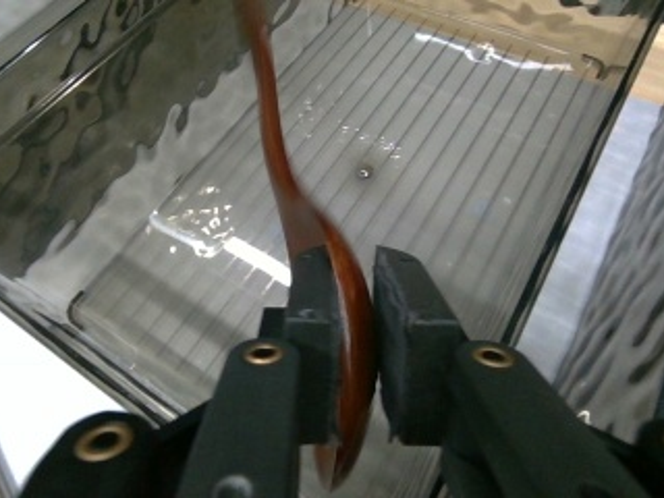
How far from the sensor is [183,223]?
20.4cm

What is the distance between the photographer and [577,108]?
0.228 meters

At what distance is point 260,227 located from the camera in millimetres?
200

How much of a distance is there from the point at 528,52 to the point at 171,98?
189 mm

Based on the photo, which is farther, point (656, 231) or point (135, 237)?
point (135, 237)

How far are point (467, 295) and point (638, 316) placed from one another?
0.064 m

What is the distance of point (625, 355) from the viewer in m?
0.118

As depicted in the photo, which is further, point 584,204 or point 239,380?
point 584,204

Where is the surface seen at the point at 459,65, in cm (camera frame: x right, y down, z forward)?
(6.8, -9.9, 24.6)

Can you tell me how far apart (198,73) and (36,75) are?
0.063 metres

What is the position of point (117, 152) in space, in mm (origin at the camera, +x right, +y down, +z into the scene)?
(-85, -38, 173)

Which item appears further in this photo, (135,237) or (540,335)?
(135,237)

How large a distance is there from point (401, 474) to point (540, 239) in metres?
0.109

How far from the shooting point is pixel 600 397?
0.121 meters

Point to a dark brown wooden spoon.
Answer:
(277, 135)

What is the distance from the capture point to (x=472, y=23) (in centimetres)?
25.4

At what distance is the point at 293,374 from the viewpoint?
6.3 centimetres

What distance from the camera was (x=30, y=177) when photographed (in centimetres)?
14.3
